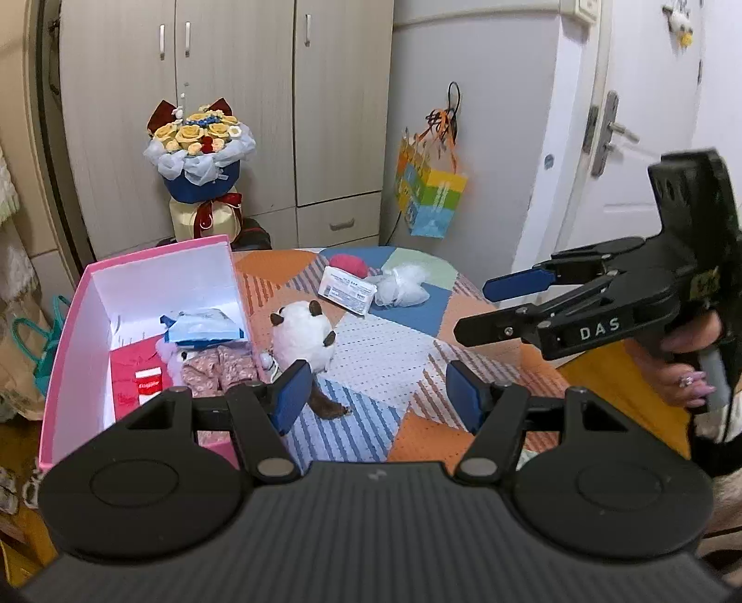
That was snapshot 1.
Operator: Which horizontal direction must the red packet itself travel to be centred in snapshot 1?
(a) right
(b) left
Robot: (a) right
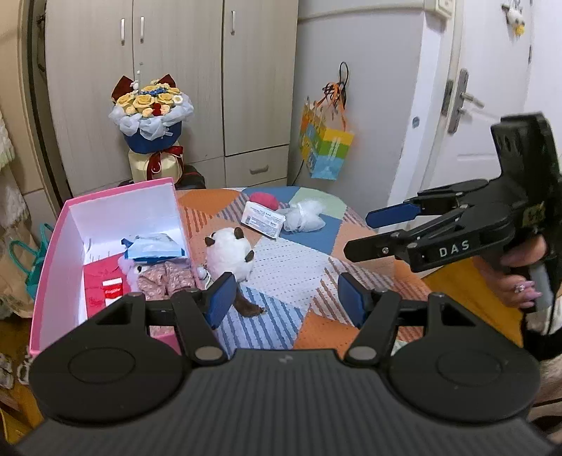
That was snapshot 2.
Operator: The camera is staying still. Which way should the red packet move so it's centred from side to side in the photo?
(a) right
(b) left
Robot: (a) right
